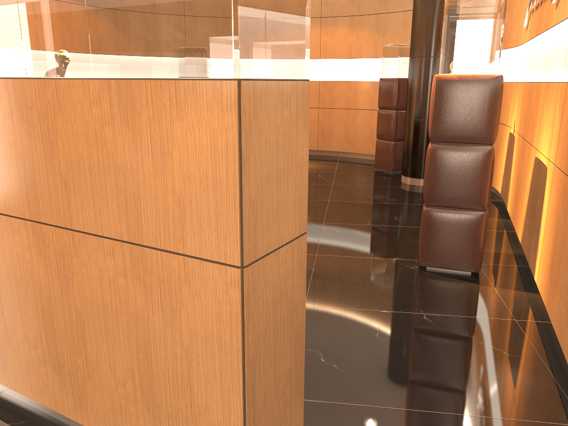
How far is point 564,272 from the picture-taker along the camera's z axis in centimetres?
266

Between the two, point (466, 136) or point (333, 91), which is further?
point (333, 91)

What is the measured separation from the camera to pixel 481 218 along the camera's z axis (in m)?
3.65

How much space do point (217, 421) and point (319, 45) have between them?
8.73m

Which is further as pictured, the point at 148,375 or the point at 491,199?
the point at 491,199

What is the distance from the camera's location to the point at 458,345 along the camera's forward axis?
2797 millimetres

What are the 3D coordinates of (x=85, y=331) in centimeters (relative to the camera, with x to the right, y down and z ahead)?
(-74, 44, 183)

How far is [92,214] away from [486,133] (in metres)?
2.84

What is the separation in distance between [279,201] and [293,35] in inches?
19.6

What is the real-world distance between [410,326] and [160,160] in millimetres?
2105

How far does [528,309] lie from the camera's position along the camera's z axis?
324 cm

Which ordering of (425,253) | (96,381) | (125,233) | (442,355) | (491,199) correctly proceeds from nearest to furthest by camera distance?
(125,233), (96,381), (442,355), (425,253), (491,199)

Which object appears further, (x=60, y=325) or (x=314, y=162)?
(x=314, y=162)

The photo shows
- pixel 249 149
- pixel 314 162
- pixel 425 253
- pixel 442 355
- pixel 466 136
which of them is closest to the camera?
pixel 249 149

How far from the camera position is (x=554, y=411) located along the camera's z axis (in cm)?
224

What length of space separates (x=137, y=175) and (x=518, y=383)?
2.10m

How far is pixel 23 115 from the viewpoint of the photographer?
1721 millimetres

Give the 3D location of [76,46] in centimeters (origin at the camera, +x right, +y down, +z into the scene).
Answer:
(-64, -52, 152)

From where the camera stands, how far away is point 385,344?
110 inches

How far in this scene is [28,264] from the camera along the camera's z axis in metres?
1.91

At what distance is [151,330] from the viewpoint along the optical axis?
1.64 m

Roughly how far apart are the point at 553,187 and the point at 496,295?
0.84 m

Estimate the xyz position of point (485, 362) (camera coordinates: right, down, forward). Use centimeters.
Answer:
(108, 80, 263)
